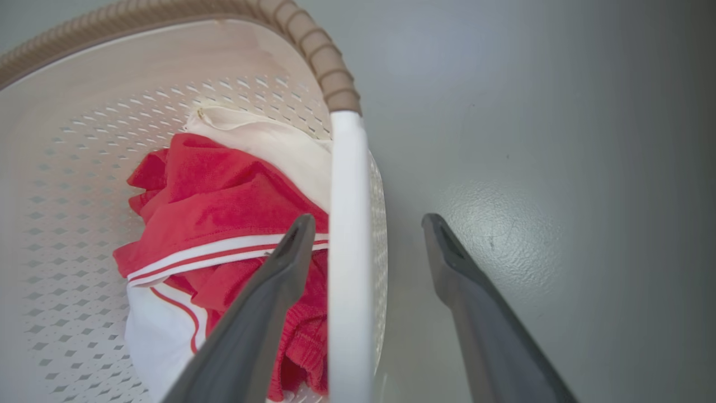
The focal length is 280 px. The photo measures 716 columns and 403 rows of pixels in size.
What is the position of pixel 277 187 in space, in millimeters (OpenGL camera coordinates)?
(-55, 9, -185)

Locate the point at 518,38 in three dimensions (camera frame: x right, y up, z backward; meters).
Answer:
(0.122, 0.123, -0.202)

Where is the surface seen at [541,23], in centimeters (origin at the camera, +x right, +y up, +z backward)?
(14.1, 13.6, -20.2)

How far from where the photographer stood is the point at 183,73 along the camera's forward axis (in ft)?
0.54

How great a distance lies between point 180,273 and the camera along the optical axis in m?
0.18

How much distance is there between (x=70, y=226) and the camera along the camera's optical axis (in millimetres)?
212

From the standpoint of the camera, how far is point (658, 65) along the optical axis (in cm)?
18.3

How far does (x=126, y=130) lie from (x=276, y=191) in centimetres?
13.5

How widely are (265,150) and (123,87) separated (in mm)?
98

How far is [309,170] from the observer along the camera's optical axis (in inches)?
7.21

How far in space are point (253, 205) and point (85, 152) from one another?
5.96 inches

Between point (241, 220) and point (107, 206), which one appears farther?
point (107, 206)

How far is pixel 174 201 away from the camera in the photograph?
18.3 cm

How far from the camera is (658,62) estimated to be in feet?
0.60

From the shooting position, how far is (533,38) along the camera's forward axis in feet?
0.66

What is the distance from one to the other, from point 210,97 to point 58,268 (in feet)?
0.62

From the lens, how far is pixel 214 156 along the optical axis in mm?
186

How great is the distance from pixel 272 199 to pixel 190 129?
90 millimetres

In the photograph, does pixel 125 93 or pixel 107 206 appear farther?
pixel 107 206

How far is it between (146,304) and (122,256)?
0.142ft
